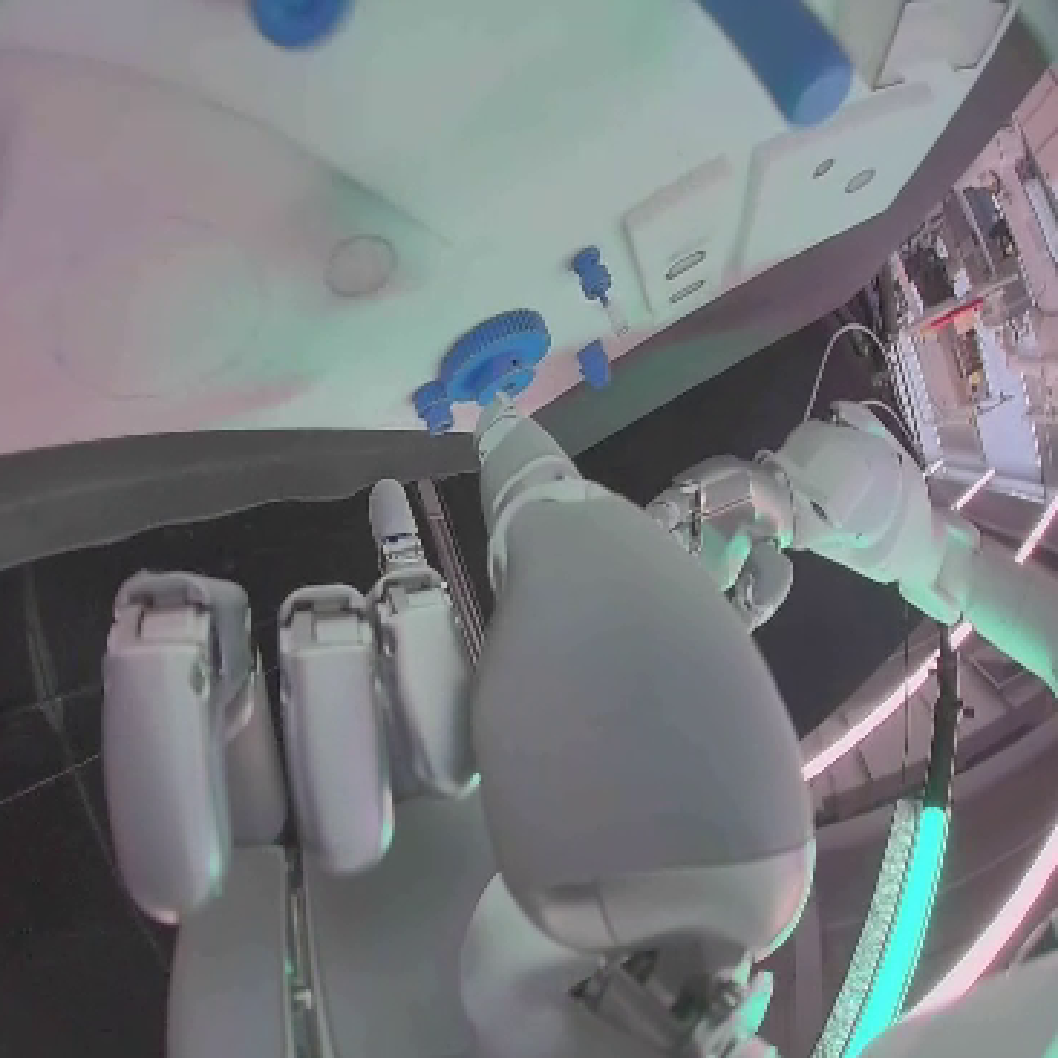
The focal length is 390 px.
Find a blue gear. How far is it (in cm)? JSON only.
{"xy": [494, 358], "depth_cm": 18.5}
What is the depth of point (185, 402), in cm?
11.5
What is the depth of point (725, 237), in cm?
16.5
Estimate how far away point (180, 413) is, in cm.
11.7
